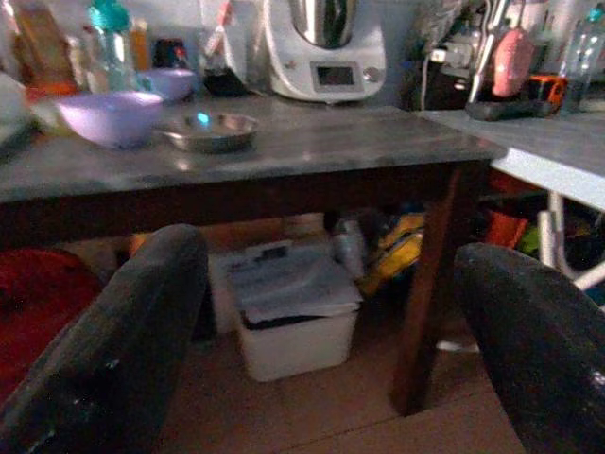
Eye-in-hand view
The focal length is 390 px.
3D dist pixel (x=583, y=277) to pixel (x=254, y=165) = 64.8 cm
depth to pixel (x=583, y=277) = 71.0 cm
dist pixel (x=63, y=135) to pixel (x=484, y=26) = 91.9 cm
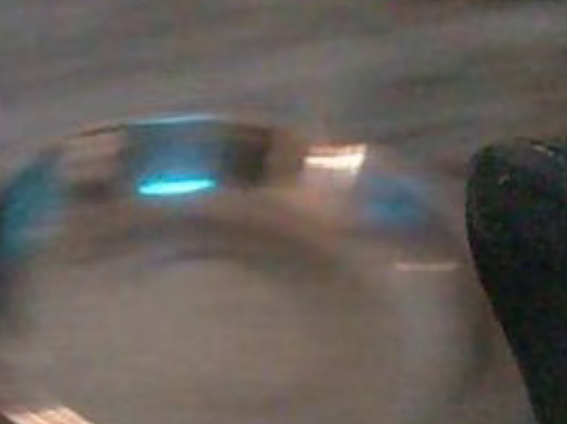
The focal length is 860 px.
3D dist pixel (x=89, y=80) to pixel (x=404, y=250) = 17.5 cm
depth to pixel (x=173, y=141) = 28.5 cm
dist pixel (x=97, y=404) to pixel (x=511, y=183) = 13.7 cm
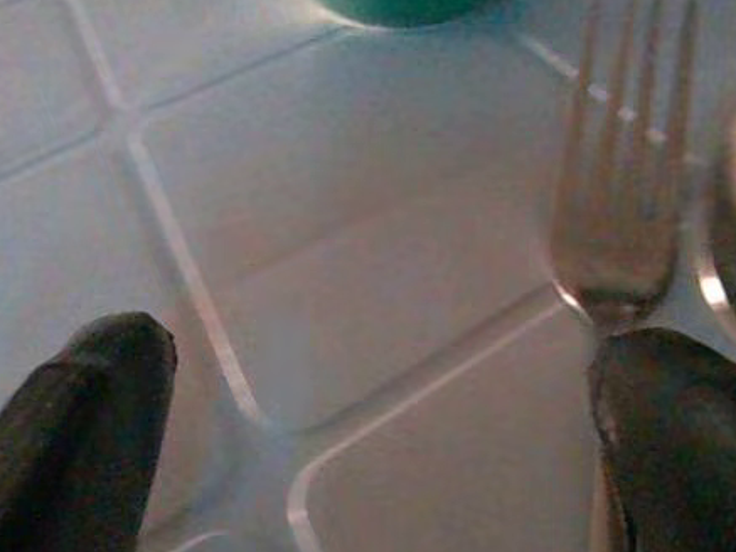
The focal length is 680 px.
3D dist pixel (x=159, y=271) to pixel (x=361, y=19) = 8.9 cm
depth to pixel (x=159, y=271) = 13.5 cm
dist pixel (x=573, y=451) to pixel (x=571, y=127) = 7.5 cm
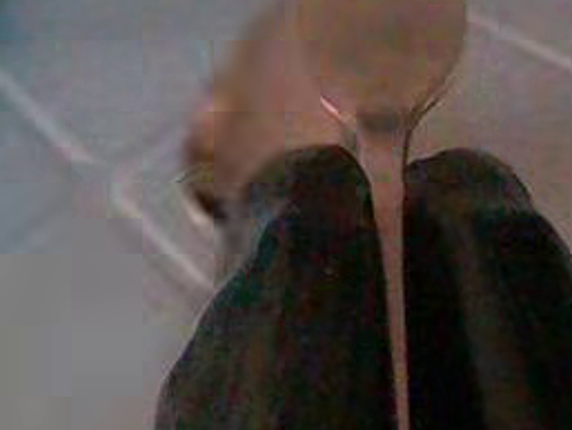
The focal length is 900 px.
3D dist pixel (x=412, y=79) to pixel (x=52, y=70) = 12.7 cm
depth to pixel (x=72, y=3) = 23.8 cm
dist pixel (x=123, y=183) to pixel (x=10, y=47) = 7.1 cm
